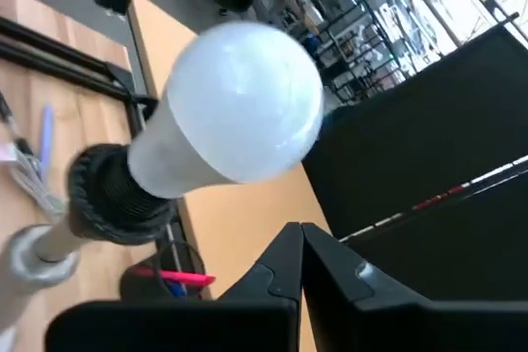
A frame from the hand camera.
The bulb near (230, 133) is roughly 0.056 metres across.
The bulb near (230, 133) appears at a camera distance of 0.110 metres.
